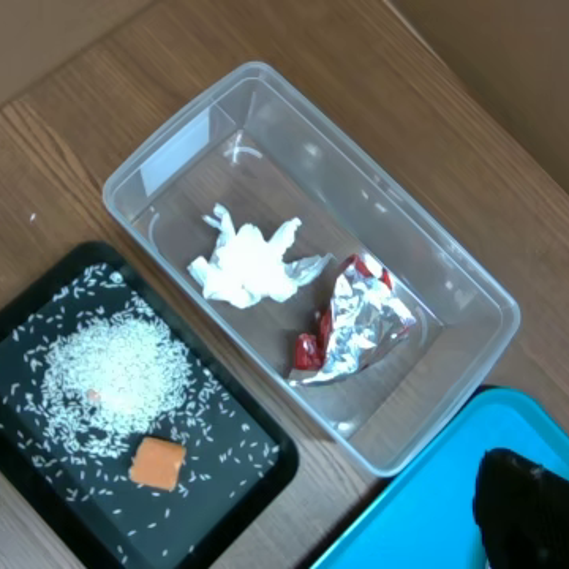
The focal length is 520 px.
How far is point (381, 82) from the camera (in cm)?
55.8
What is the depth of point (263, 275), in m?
0.459
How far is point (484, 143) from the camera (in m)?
0.557
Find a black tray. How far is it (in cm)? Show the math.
Pixel: (185, 522)
Edges: (31, 503), (203, 346)
Apparent size = sqrt((203 - 31)^2 + (503 - 346)^2) = 233 px
True size: about 19.7 cm
Depth = focal length * true size / apparent size = 520 * 19.7 / 233 = 44.0 cm
